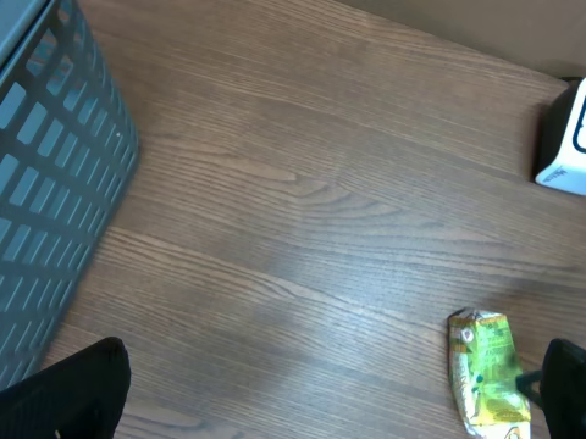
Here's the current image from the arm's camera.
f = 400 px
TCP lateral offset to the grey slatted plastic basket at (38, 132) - 184 mm to the left.
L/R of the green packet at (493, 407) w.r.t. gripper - Right.
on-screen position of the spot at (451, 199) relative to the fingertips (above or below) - Above.
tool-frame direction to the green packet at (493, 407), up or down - Down.
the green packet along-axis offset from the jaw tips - 199 mm.
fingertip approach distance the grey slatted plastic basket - 178 mm.
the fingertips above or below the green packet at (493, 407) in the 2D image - Above.
